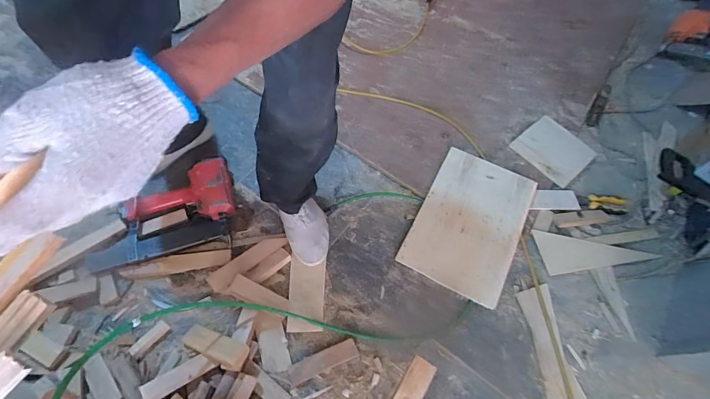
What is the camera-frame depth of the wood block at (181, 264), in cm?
82.9
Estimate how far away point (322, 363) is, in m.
0.760
